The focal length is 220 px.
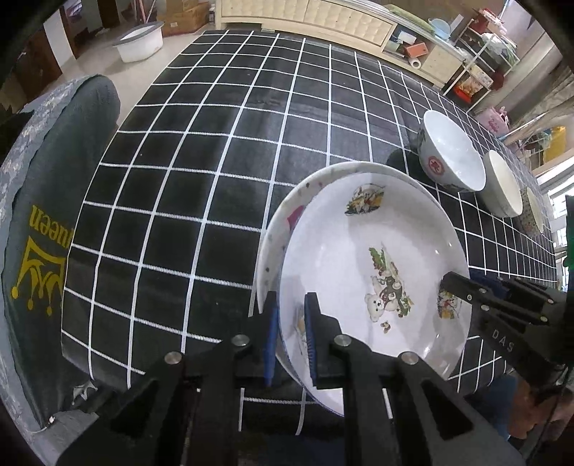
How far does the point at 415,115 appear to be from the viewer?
26.8cm

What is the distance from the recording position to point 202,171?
18.4 centimetres

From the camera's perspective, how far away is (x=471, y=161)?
0.672 feet

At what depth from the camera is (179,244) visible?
16.4 cm

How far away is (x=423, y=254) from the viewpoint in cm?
16.8

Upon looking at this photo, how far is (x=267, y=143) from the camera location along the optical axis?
0.663 feet

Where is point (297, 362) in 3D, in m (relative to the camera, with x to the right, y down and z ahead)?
(0.004, 0.062, 0.100)

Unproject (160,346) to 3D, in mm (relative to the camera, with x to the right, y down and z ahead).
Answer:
(-104, 86, 139)

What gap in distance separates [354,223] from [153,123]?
0.777ft

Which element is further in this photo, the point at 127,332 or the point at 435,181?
the point at 435,181

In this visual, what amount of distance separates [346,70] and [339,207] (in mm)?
287

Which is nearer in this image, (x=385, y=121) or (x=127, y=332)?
(x=127, y=332)

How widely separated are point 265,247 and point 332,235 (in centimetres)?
4.7

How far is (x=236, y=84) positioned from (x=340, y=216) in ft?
0.719

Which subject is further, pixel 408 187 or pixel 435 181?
pixel 435 181

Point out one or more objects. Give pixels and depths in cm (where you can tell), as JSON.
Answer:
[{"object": "grey chair cover", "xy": [40, 229]}, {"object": "table", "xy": [222, 151], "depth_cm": 19.2}, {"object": "bear plate", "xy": [373, 272], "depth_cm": 15.8}, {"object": "larger pink-spotted plate", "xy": [283, 219], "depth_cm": 13.6}]

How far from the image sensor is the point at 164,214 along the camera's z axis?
0.168 m

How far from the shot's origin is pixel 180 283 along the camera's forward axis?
0.157 metres
